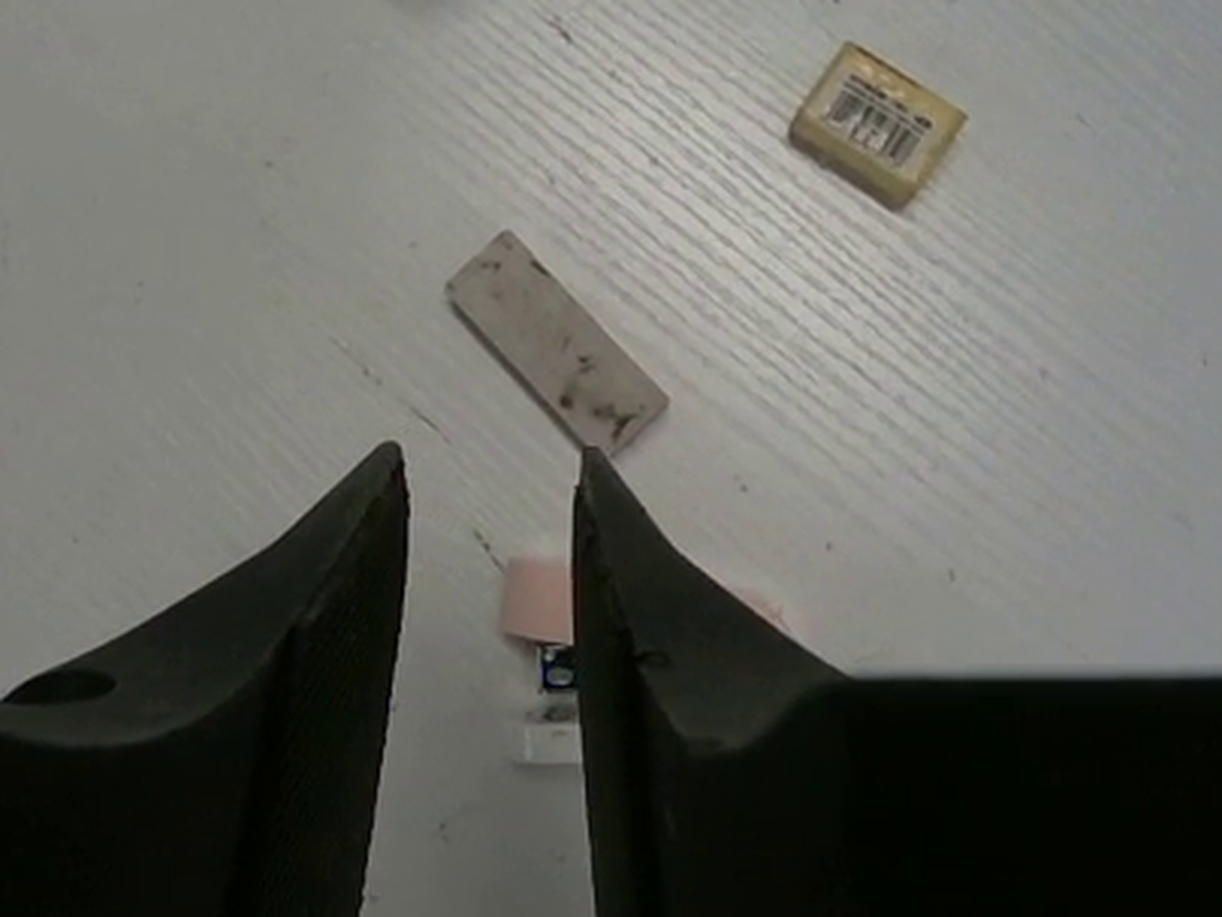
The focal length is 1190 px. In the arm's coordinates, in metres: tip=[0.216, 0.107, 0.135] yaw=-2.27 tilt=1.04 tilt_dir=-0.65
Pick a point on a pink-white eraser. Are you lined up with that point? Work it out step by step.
Pink-white eraser: at (532, 613)
Going straight down, the gripper lands at: (557, 499)
Offset right in the picture ≈ -0.003 m
Offset up in the picture ≈ -0.024 m
Picture right, in the arm's axes = (cos(yaw), sin(yaw)) = (cos(-2.27), sin(-2.27)) = (-0.644, -0.765)
Picture up, in the arm's axes = (-sin(yaw), cos(yaw)) = (0.765, -0.644)
Move = offset right × picture right + offset up × picture up = -0.003 × (-0.644, -0.765) + (-0.024) × (0.765, -0.644) = (-0.016, 0.018) m
New position = tip + move = (0.216, 0.107) + (-0.016, 0.018) = (0.200, 0.125) m
Distance to move = √((-0.016)² + 0.018²) = 0.024 m
Lined up (within 0.02 m)? 0.024 ≥ 0.02, so no
